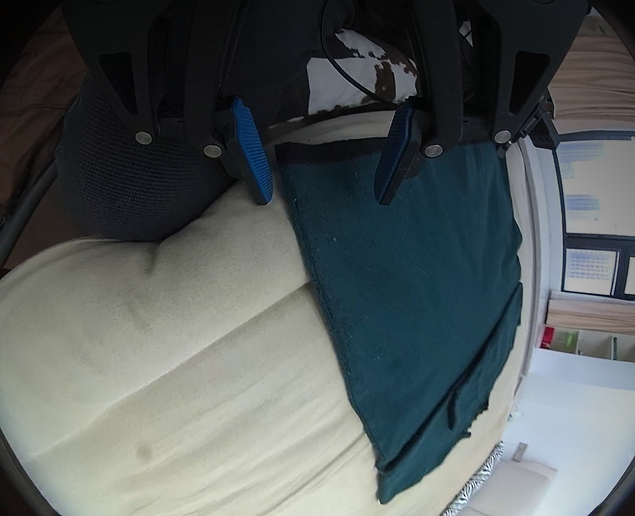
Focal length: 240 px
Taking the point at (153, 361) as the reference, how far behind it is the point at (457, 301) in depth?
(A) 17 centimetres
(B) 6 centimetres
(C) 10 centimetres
A
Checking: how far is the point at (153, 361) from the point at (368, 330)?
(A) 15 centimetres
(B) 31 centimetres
A
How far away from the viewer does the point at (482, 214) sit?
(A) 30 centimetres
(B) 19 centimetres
A
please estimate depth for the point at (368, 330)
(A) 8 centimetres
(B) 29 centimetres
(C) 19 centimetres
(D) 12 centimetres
C
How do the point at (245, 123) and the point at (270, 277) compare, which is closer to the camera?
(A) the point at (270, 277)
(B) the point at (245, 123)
B
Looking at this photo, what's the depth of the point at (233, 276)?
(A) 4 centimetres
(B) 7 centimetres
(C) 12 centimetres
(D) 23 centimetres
C
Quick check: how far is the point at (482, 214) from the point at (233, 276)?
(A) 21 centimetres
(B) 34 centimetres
B
